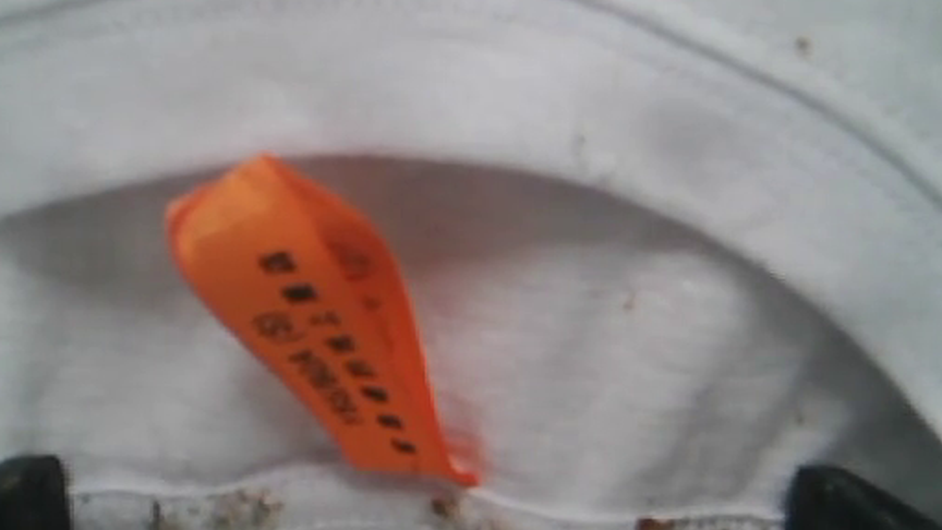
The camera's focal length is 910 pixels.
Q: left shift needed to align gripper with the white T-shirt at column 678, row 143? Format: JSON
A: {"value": false}
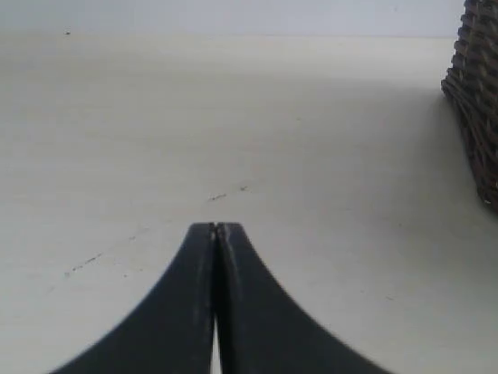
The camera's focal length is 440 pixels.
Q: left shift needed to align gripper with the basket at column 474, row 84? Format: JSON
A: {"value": false}
